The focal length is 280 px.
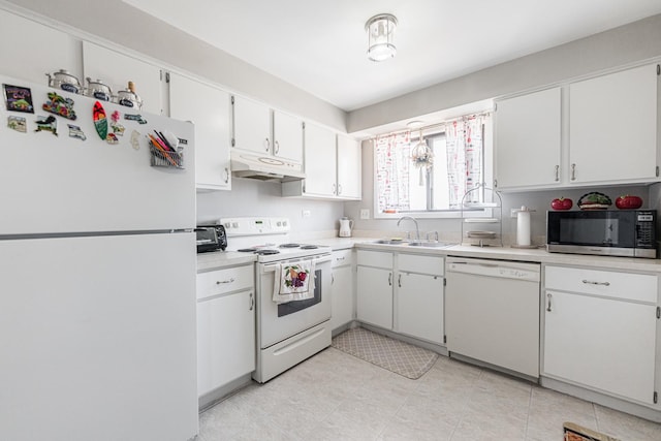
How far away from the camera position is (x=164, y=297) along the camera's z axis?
1.40 meters

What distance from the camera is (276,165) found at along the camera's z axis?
2.49 meters

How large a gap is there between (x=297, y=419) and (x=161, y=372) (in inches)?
33.9

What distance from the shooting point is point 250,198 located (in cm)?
279

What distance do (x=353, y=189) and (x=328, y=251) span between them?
127 centimetres

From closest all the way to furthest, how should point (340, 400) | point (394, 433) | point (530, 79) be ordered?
point (394, 433)
point (340, 400)
point (530, 79)

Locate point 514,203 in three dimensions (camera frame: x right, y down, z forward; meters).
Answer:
(1.74, -0.16, 2.63)

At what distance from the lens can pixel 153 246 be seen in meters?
1.35

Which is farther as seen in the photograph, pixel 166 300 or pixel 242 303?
pixel 242 303

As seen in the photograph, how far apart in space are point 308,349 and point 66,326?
5.60 feet

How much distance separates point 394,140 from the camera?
3.48 m

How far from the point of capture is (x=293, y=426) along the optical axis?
167 cm

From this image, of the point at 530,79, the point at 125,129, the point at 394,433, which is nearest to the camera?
the point at 125,129

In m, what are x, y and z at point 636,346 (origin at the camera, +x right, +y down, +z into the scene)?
(1.85, 0.76, 1.69)

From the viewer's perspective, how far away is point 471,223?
9.52 feet

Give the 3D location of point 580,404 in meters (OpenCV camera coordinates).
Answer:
(1.65, 1.21, 1.84)

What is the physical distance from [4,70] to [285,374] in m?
2.46

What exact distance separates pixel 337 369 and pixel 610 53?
3106mm

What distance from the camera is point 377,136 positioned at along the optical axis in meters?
3.64

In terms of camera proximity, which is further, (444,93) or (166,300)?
(444,93)

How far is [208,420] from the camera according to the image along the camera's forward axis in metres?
1.72

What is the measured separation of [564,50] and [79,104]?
3.12m

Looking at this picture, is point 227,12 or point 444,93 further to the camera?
point 444,93
